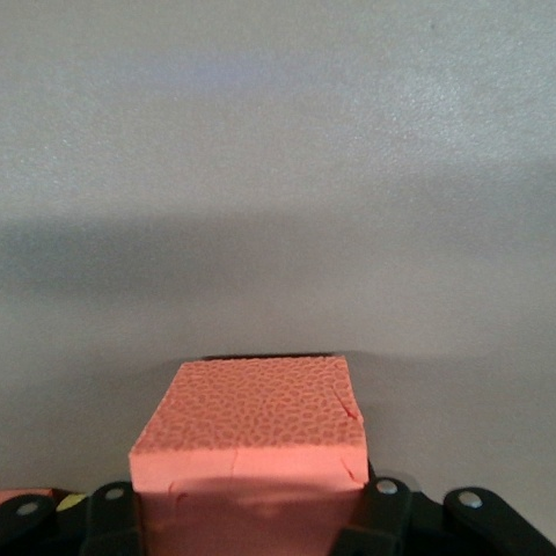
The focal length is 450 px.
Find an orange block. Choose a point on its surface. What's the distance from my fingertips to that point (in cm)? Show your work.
Where the fingertips would meet: pixel (262, 442), depth ≈ 16.4 cm
Orange block: pixel (249, 454), depth ≈ 11.0 cm
Forward = object depth - fingertip depth = 11.0 - 16.4 = -5.4 cm
Right of the fingertips ≈ 0.0 cm
Down from the fingertips ≈ -1.7 cm
Distance = sqrt(forward^2 + right^2 + down^2) = sqrt((-5.4)^2 + 0.0^2 + (-1.7)^2) = 5.7 cm
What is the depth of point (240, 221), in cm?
15.6
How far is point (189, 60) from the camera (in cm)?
14.5
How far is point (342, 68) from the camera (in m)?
0.145
